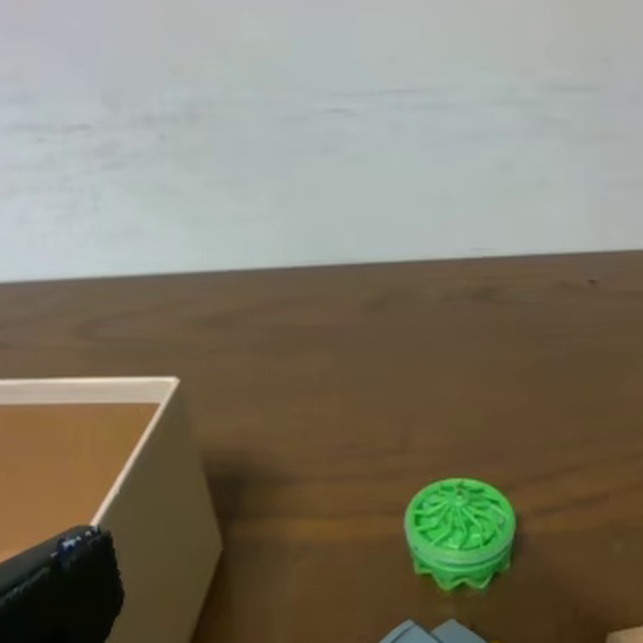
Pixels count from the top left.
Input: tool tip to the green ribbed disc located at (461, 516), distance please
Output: 0.208m away.
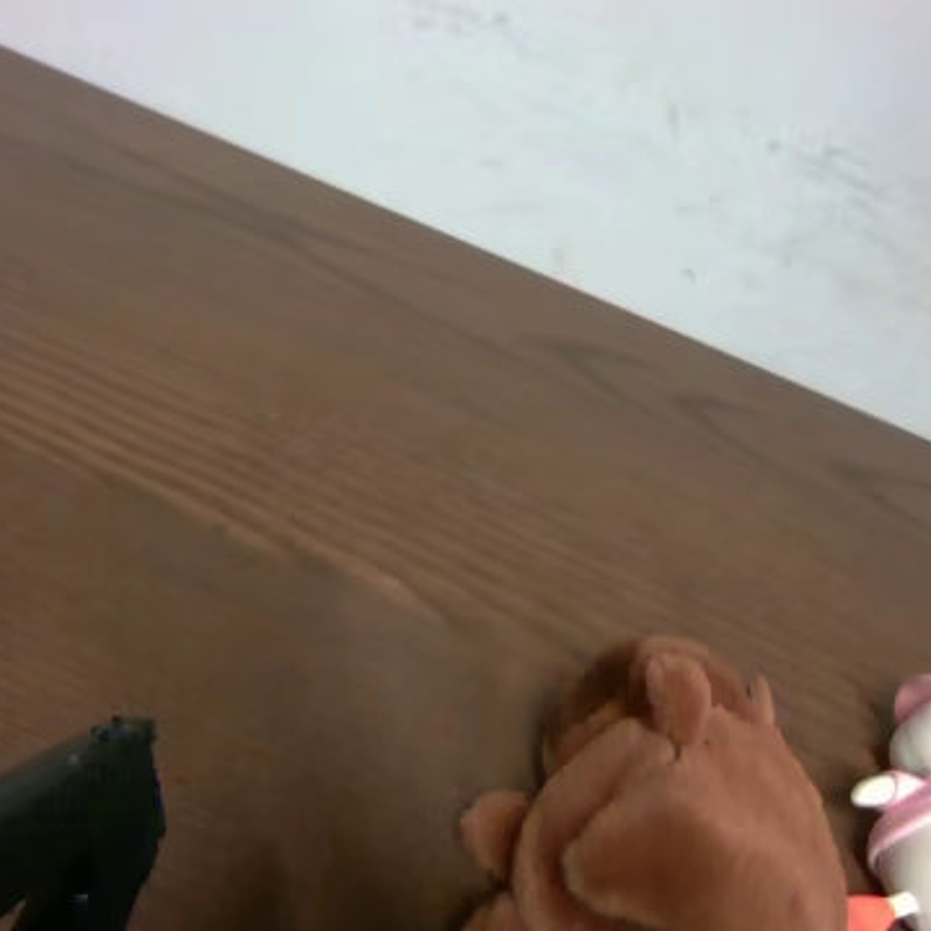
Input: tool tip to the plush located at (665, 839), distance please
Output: 0.101m away.
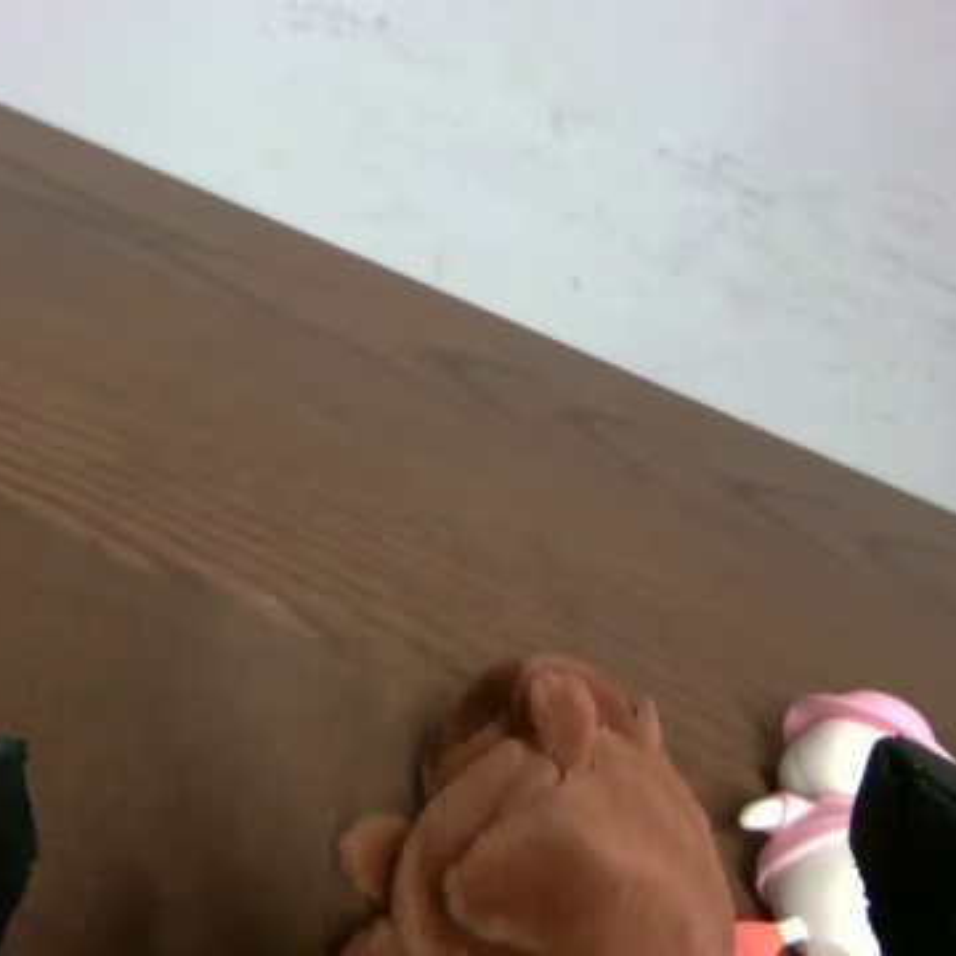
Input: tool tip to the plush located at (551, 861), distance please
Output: 0.101m away.
